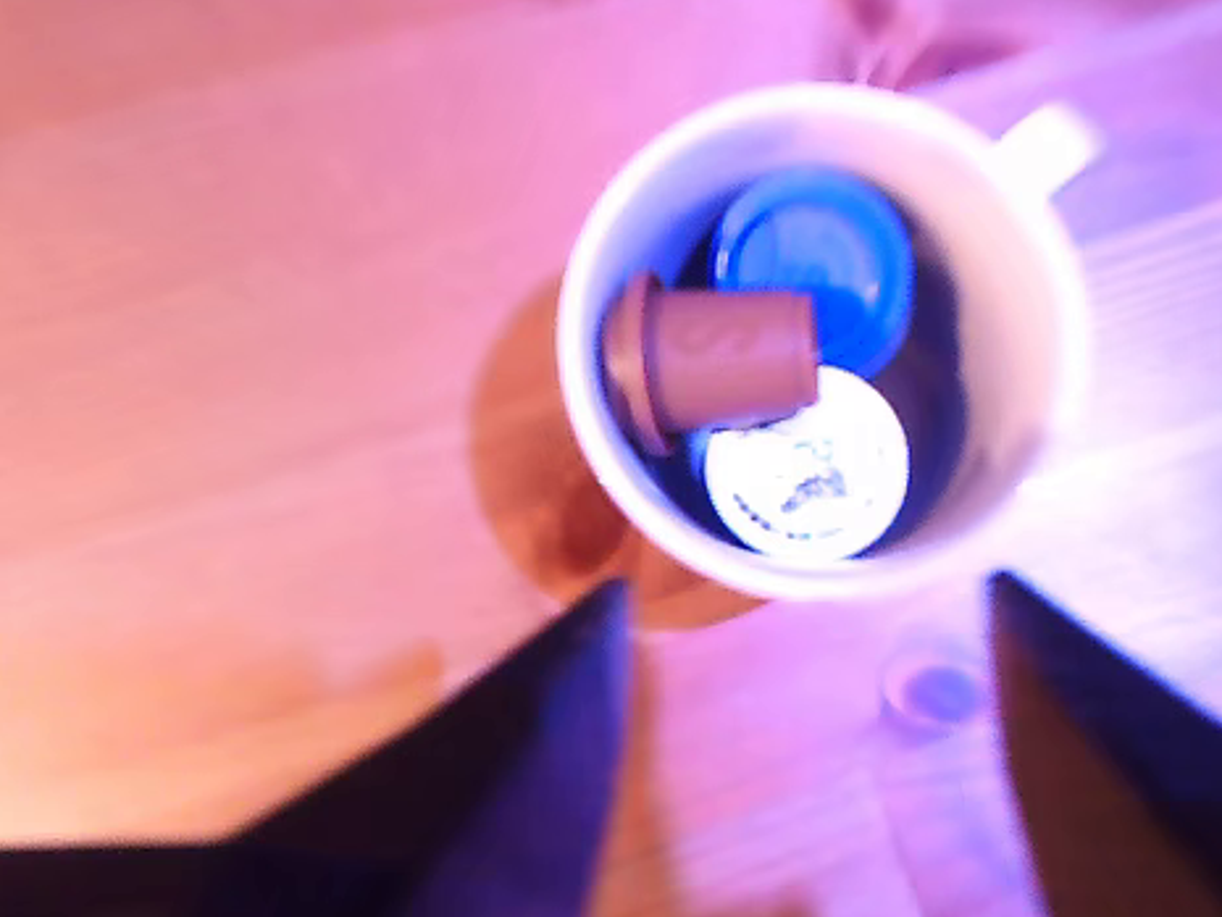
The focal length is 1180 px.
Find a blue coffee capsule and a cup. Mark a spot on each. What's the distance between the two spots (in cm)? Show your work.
Blue coffee capsule: pixel (810, 232), depth ≈ 20.8 cm
Cup: pixel (973, 195), depth ≈ 20.0 cm
Gap across the image ≈ 2.8 cm
Depth gap = 20.8 - 20.0 = 0.8 cm
Total distance = sqrt(gap across the image^2 + depth gap^2) = sqrt(2.8^2 + 0.8^2) = 2.9 cm
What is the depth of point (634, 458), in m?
0.202
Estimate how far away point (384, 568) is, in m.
0.256
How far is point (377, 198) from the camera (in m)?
0.271
